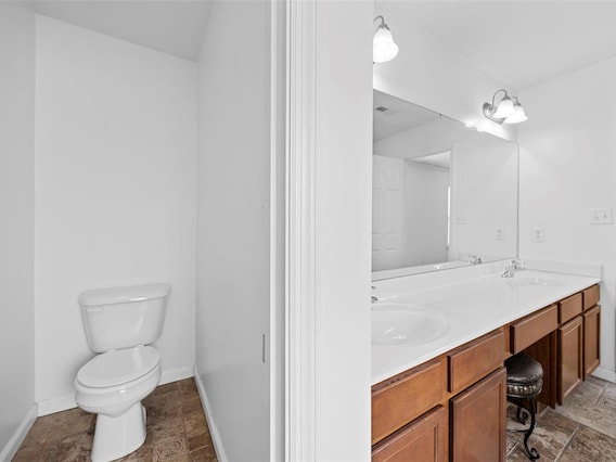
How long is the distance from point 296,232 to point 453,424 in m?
0.90

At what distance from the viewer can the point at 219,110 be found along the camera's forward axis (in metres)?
1.48

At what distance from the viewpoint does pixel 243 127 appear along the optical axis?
104 centimetres

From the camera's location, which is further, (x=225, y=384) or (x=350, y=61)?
(x=225, y=384)

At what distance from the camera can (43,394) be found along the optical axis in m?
1.82

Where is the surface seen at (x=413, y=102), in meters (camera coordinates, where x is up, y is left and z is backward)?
(0.75, -0.62, -1.67)

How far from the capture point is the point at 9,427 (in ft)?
4.93

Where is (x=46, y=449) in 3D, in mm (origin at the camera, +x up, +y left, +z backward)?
(-1113, 1327, -1541)

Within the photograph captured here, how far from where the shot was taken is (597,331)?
2016mm

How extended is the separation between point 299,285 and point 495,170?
7.73 ft

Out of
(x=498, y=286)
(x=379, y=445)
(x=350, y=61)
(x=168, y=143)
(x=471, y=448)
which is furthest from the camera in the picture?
(x=168, y=143)

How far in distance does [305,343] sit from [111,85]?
2215 millimetres

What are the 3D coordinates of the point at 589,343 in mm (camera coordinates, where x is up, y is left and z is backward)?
(-774, -1943, -1906)

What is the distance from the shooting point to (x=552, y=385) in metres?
1.66

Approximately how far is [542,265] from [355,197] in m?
2.50

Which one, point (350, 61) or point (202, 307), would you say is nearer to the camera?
point (350, 61)

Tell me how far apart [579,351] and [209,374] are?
7.68 ft

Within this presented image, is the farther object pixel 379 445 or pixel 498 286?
pixel 498 286

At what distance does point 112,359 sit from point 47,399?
574 millimetres

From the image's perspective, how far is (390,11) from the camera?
1.57m

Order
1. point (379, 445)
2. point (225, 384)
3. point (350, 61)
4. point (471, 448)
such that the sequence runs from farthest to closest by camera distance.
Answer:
point (225, 384) → point (471, 448) → point (379, 445) → point (350, 61)

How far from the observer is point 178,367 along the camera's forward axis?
2.20 metres

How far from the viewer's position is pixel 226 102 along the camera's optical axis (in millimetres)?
1347
